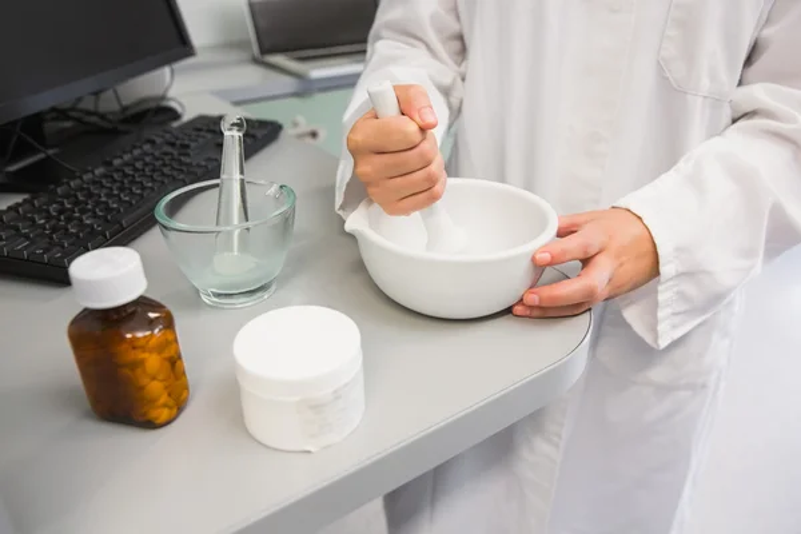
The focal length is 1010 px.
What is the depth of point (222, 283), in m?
0.70
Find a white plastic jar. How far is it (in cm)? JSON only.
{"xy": [301, 377], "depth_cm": 56.4}
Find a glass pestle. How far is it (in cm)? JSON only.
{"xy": [232, 202], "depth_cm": 73.0}
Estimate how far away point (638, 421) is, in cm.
86.7
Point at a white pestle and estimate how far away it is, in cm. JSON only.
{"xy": [434, 211], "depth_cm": 71.7}
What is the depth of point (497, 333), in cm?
67.2
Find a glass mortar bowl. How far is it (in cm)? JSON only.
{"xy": [228, 246], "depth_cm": 70.1}
